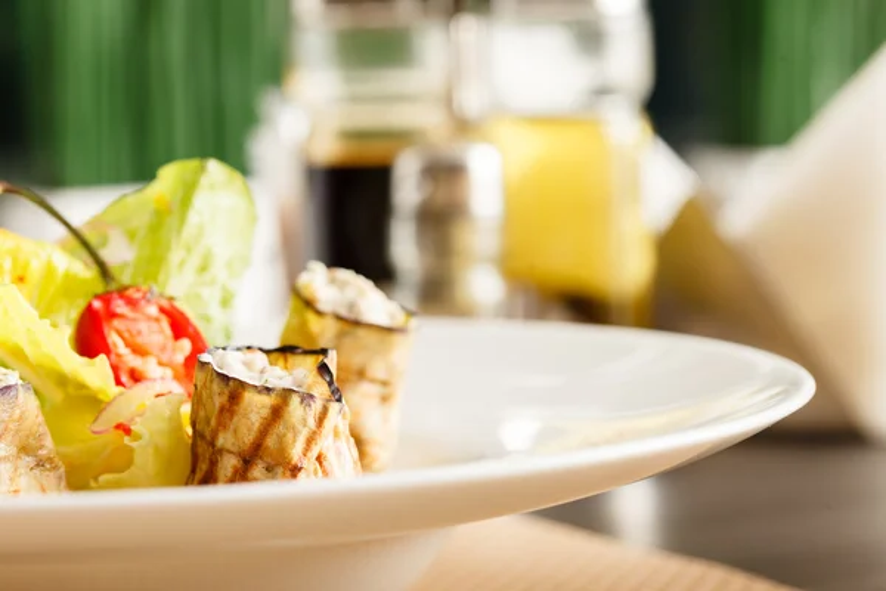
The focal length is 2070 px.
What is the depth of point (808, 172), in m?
0.69
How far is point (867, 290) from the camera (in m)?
0.67
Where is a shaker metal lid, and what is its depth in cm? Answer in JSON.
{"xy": [449, 180], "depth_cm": 77.4}
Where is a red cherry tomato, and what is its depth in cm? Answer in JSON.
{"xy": [141, 337], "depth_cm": 47.8}
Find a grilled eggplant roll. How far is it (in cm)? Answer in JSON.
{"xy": [356, 349], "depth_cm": 49.3}
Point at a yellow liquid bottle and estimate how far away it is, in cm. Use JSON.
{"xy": [576, 214], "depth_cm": 77.7}
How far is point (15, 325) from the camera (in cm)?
46.2
